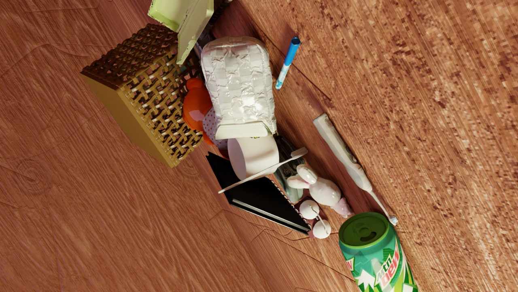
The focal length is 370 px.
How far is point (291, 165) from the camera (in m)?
0.727
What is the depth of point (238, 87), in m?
0.561
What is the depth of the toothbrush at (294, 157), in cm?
63.3
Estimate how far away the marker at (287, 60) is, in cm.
54.5
